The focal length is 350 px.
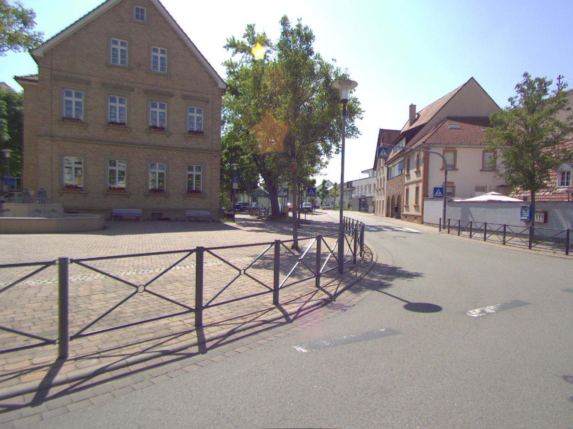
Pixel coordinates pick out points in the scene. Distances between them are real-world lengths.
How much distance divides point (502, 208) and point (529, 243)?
6719mm

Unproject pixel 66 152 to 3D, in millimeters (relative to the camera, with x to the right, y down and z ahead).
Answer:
(-13976, -3783, 23117)

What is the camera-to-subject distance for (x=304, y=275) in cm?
789

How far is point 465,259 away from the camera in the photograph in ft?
34.7

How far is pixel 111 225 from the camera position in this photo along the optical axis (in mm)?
18285

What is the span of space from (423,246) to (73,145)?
71.8ft

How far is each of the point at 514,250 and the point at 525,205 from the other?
646cm

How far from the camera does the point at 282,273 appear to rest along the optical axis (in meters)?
7.96

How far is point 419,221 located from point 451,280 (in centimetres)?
2578

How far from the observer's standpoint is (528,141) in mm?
16475

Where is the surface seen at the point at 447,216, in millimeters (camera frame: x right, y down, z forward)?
(10274, 121, 21963)

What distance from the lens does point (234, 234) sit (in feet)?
51.2

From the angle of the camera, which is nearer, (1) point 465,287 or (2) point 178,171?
(1) point 465,287

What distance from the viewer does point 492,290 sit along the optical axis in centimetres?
662

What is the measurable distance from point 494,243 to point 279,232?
992 cm

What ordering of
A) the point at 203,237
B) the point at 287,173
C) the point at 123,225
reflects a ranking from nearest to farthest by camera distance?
the point at 287,173, the point at 203,237, the point at 123,225

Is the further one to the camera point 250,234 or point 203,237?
point 250,234

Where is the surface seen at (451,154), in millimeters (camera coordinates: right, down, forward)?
(15272, -5314, 31967)

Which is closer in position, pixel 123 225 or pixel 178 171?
pixel 123 225

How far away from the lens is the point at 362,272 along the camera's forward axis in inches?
346

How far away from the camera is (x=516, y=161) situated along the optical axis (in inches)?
675

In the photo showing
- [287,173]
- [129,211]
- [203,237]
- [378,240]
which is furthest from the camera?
[129,211]

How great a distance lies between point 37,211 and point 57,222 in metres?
2.38
